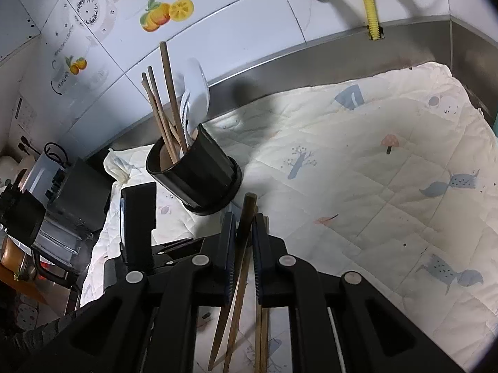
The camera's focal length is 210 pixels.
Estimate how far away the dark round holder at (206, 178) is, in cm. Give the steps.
Physical span: about 9.5 cm
Edge pixels: (172, 192), (219, 145)
Span in the image = sqrt((219 - 172)^2 + (192 - 145)^2) = 66 px
Distance = focal length * physical span / span in the image = 210 * 9.5 / 66 = 30.2 cm
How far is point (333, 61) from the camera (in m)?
0.296
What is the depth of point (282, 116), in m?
0.354
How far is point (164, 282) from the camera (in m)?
0.067
